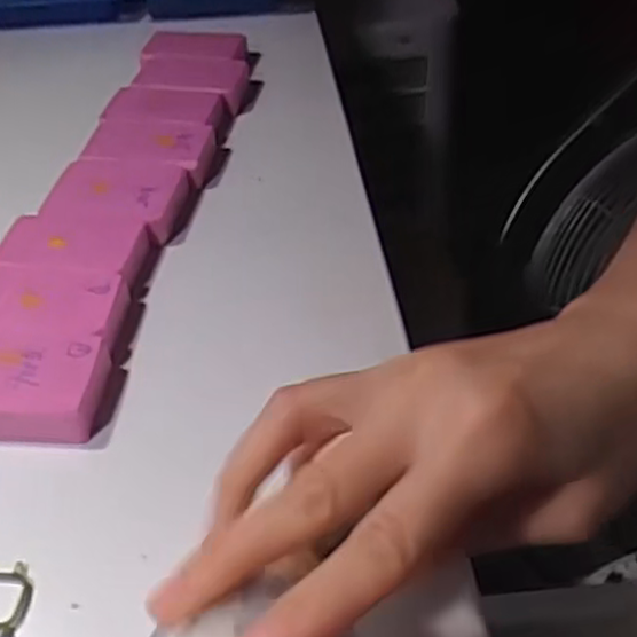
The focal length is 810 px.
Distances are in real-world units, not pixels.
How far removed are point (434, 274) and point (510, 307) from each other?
107 millimetres

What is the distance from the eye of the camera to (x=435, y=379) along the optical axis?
0.689 feet

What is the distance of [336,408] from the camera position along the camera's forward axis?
0.223m

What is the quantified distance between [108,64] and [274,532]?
0.557 m

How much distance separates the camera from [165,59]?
0.541 m

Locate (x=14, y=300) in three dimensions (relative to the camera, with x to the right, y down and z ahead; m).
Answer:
(-0.136, -0.008, 0.358)

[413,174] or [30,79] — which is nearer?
[30,79]

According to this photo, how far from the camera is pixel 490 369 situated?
0.206m

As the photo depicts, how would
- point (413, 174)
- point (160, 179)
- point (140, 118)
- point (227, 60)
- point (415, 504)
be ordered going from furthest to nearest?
point (413, 174) → point (227, 60) → point (140, 118) → point (160, 179) → point (415, 504)

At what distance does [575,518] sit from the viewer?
210 mm

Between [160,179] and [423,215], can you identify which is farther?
[423,215]

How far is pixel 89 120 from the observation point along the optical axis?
687 mm

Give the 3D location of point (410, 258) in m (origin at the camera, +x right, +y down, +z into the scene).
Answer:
(0.105, -0.068, 0.927)

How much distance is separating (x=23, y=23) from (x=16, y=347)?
40.1 centimetres

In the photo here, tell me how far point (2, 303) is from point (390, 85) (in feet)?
1.754

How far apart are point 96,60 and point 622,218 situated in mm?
627

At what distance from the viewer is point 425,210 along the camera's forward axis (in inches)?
36.02

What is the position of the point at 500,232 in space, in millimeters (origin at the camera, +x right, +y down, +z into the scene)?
(213, -101, 960)

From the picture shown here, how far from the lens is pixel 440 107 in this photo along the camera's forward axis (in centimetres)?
85.5

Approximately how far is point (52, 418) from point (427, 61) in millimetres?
606

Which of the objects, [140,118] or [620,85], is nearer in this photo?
[140,118]

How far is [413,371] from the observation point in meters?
0.220

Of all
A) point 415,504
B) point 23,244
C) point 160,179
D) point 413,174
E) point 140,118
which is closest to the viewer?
point 415,504
